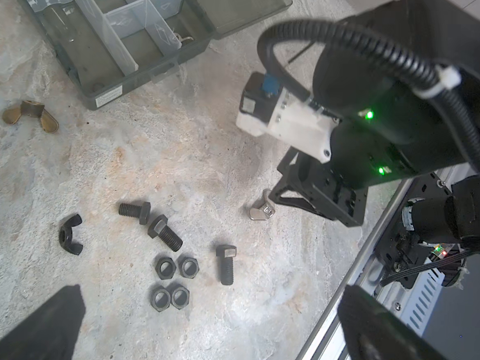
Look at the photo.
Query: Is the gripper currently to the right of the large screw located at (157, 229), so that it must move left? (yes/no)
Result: yes
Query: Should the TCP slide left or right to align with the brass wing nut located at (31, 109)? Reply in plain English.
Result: The brass wing nut located at (31, 109) is positioned to the gripper's left.
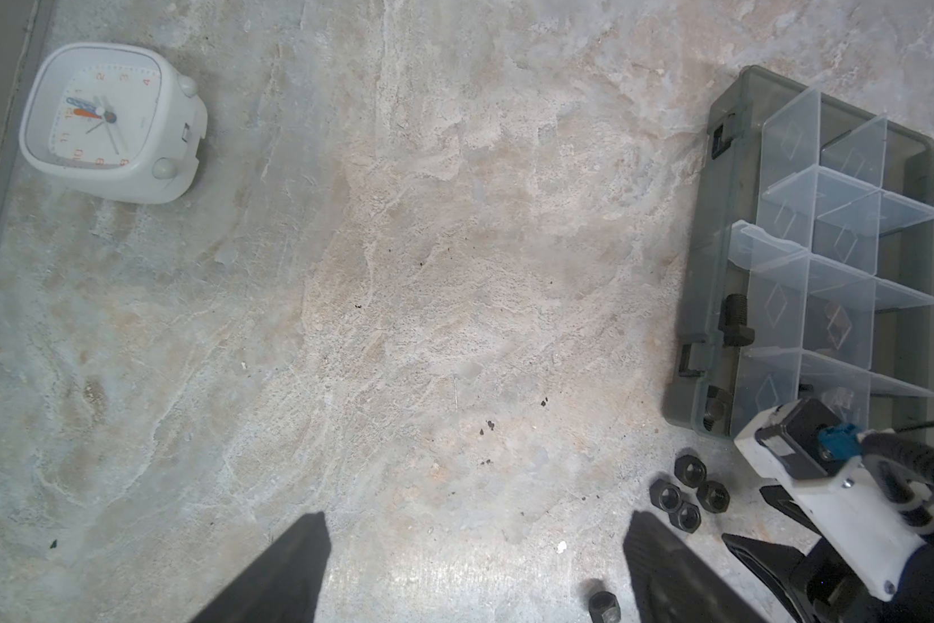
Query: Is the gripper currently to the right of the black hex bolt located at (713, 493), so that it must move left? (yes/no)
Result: no
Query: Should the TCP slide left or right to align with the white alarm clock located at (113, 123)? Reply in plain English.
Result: The white alarm clock located at (113, 123) is positioned to the gripper's left.
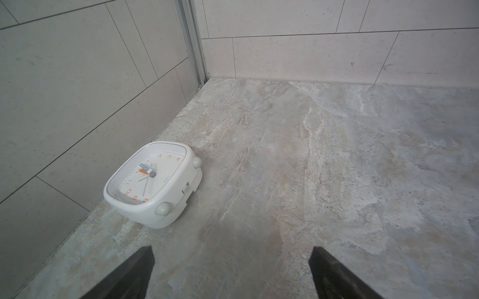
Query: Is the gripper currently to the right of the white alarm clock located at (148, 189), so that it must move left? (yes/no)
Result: yes
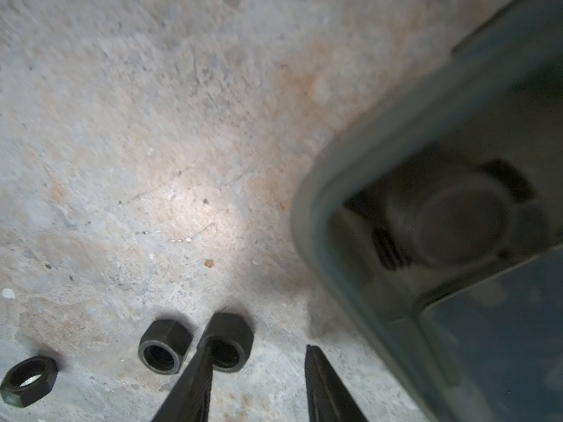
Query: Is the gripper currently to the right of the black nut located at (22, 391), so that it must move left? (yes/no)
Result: yes
